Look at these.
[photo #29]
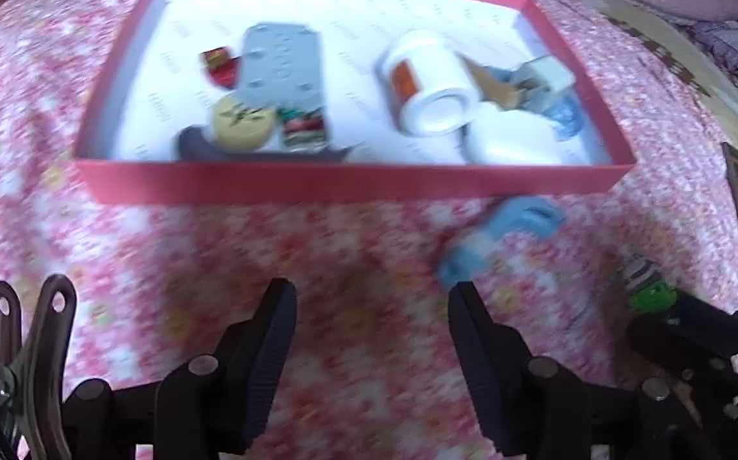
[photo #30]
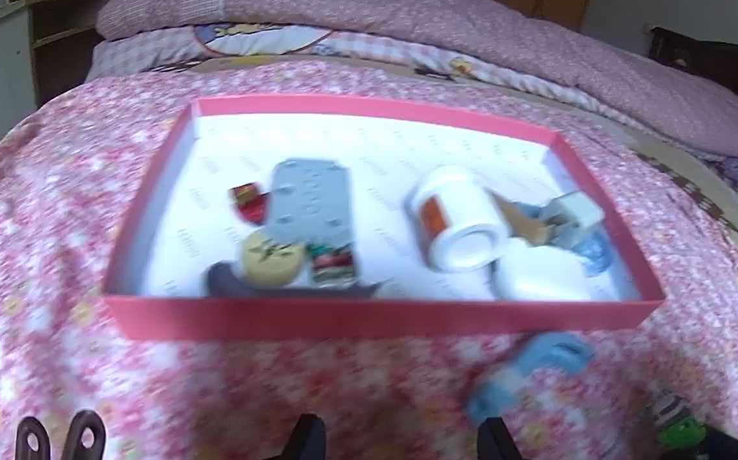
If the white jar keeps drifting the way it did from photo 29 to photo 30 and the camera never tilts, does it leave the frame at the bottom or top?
Bottom
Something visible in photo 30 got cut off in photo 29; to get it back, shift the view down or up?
Up
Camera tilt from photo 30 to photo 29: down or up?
Down
